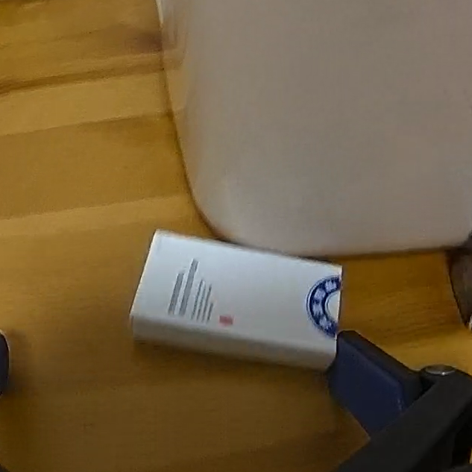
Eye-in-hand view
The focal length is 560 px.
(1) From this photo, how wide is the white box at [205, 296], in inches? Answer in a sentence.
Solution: The span of the white box at [205, 296] from edge to edge is 1.3 inches.
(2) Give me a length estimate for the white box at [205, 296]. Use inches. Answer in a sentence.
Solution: The estimated length of the white box at [205, 296] is 2.3 inches.
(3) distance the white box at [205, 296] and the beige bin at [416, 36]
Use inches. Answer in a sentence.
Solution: Going straight from the white box at [205, 296] to the beige bin at [416, 36] covers 3.6 inches.
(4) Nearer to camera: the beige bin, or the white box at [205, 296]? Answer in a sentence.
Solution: In the depth comparison of the beige bin and the white box at [205, 296], the closer one is the beige bin.
